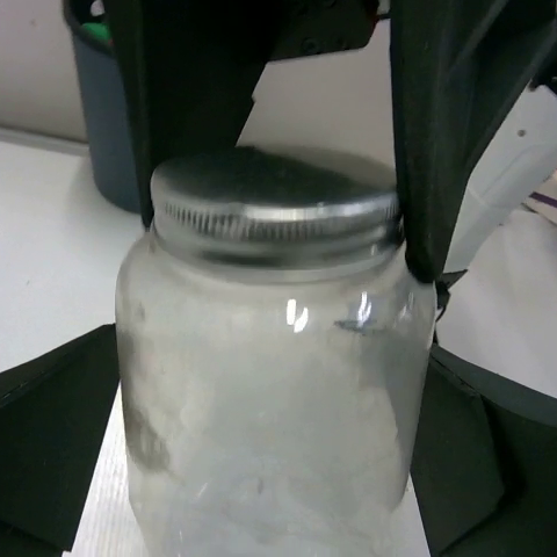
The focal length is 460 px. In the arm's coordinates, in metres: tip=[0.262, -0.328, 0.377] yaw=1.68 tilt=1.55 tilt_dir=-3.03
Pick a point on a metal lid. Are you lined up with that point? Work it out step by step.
Metal lid: pixel (284, 223)
Going straight down, the gripper lands at: (193, 536)
Gap right in the picture ~ -0.005 m (measured in the arm's xy plane; from this camera angle, the point appears right of the landing spot)
Gap up in the picture ~ -0.025 m (measured in the arm's xy plane; from this camera angle, the point appears above the landing spot)
Picture right, in the arm's axes = (cos(yaw), sin(yaw)) = (cos(1.68), sin(1.68)) = (-0.109, 0.994)
Picture up, in the arm's axes = (-sin(yaw), cos(yaw)) = (-0.994, -0.109)
Move = gap right * picture right + gap up * picture up = -0.005 * (-0.109, 0.994) + (-0.025) * (-0.994, -0.109) = (0.025, -0.002) m
New position = tip + move = (0.262, -0.328) + (0.025, -0.002) = (0.287, -0.330) m
Distance to move = sqrt(0.025**2 + (-0.002)**2) = 0.025 m
Lined up (within 0.02 m)? 0.025 >= 0.02, so no
